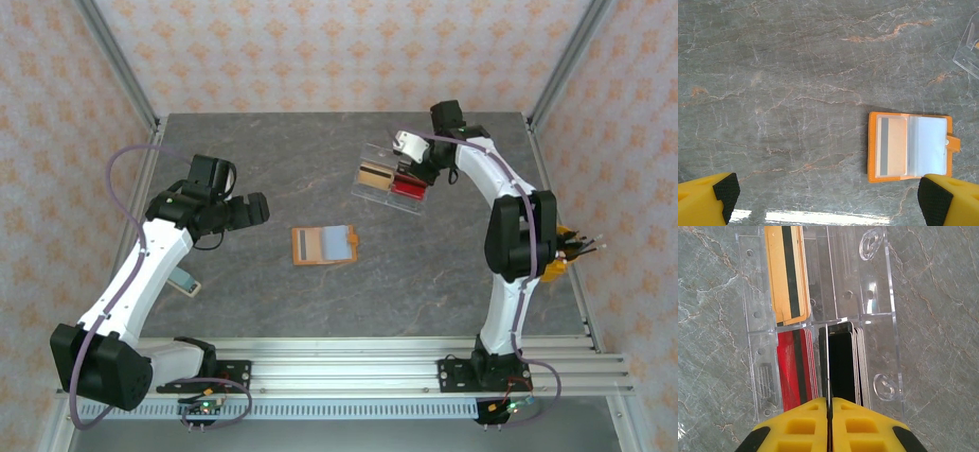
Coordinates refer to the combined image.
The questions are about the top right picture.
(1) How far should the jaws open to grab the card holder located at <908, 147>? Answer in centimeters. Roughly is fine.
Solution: 10 cm
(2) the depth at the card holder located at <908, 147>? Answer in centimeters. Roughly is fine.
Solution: 29 cm
